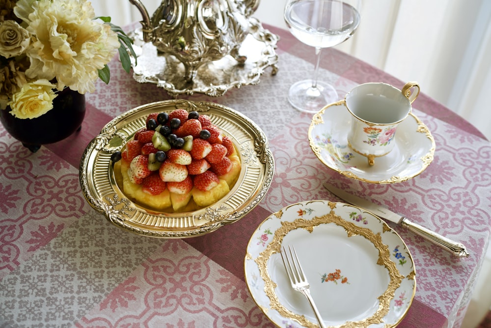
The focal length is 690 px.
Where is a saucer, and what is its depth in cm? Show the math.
Pixel: (357, 164)
Edges: (308, 136), (432, 160)
Span in pixels = √((432 - 308)² + (160 - 136)²) = 126 px
Physical span ≈ 16.0 cm
Distance = focal length × physical span / span in pixels = 690 × 16.0 / 126 = 87.6 cm
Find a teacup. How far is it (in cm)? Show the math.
Pixel: (378, 116)
Edges: (358, 153), (408, 82)
Span in pixels = √((408 - 358)² + (153 - 82)²) = 87 px
Physical span ≈ 10.8 cm
Distance = focal length × physical span / span in pixels = 690 × 10.8 / 87 = 85.7 cm
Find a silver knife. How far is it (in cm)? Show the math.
Pixel: (400, 222)
Edges: (324, 184), (468, 254)
Span in pixels = √((468 - 324)² + (254 - 184)²) = 160 px
Physical span ≈ 18.8 cm
Distance = focal length × physical span / span in pixels = 690 × 18.8 / 160 = 81.1 cm
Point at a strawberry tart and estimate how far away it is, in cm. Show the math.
Pixel: (177, 163)
Edges: (114, 169), (238, 156)
Span in pixels = √((238 - 114)² + (169 - 156)²) = 125 px
Physical span ≈ 14.4 cm
Distance = focal length × physical span / span in pixels = 690 × 14.4 / 125 = 79.5 cm
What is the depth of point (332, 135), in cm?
89.5
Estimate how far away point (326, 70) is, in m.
1.050
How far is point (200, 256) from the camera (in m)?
0.789
